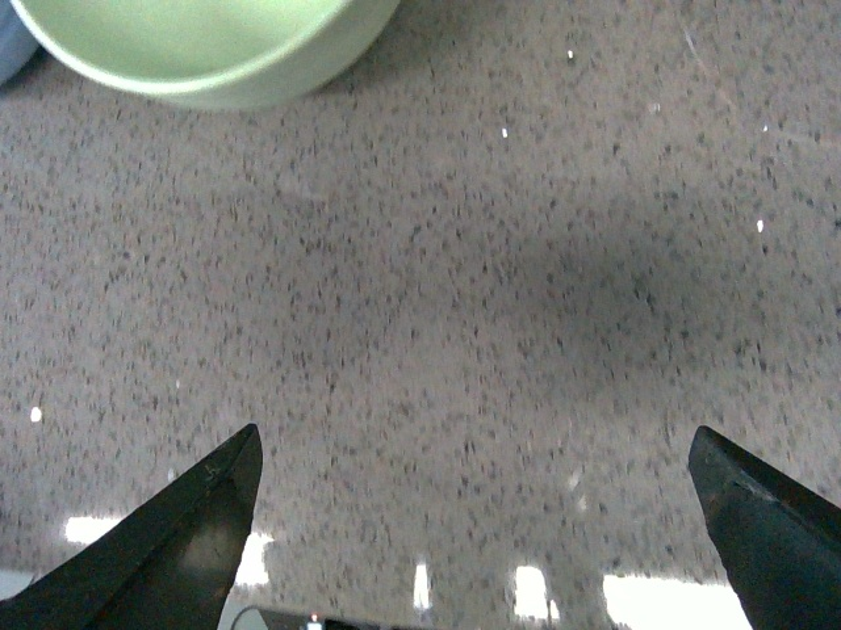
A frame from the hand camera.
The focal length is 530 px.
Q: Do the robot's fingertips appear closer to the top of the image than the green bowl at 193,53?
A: No.
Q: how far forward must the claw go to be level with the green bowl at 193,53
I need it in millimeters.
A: Approximately 140 mm.
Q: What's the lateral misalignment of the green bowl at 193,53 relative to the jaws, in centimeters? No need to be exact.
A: 9 cm left.
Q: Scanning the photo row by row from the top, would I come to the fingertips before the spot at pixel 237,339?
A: No.
